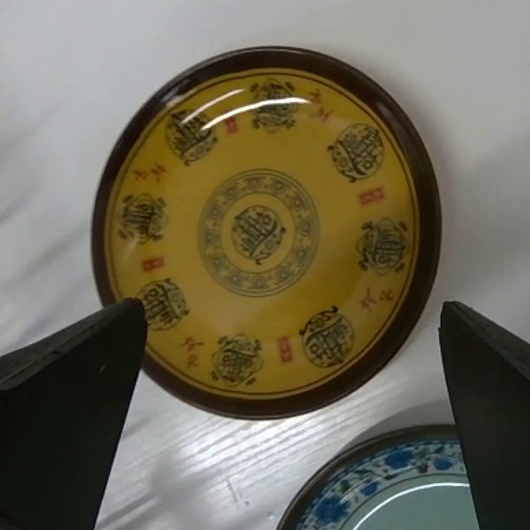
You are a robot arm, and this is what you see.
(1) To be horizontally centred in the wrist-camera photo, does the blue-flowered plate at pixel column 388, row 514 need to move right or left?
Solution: Left.
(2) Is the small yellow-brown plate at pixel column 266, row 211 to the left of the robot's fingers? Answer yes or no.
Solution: Yes.
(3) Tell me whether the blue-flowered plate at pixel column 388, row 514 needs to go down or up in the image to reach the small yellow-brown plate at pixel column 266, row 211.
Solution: Up.
